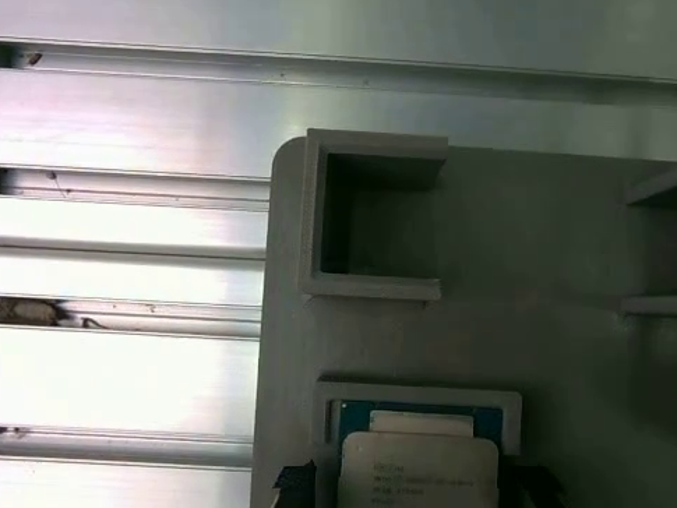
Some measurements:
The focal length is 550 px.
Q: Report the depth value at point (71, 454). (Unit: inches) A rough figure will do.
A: ~7 in
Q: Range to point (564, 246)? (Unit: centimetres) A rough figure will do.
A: ~16 cm
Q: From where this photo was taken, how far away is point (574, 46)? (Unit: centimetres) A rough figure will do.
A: ~17 cm
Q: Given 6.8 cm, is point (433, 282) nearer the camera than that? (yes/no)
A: no
